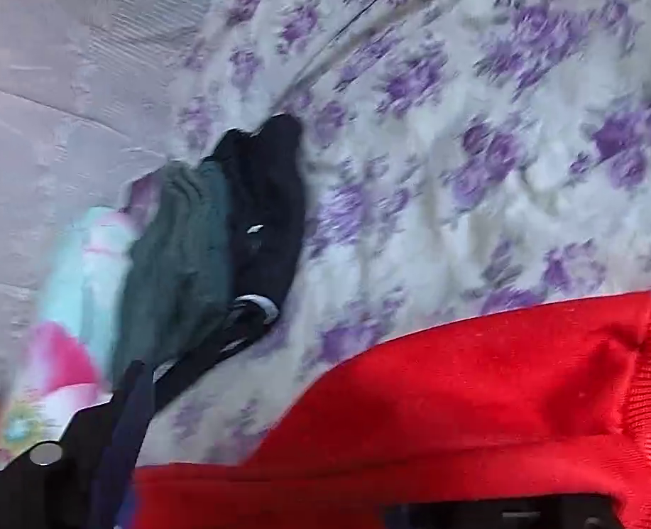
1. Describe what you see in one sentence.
A red garment lies in the foreground on a white cloth with purple flowers, with a row of dark, green and pastel clothes beside it.
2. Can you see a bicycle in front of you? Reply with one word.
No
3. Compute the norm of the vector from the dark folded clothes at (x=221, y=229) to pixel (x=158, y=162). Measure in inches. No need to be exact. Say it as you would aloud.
fifteen inches
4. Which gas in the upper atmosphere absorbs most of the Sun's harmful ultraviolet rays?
Ozone
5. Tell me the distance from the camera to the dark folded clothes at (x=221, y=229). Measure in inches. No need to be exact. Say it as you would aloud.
eleven inches
